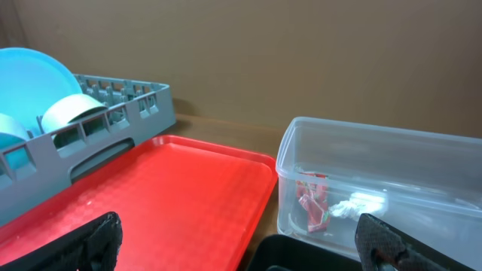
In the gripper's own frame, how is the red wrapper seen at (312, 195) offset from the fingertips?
right by 80 mm, down by 102 mm, forward by 147 mm
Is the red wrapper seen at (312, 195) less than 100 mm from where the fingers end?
no
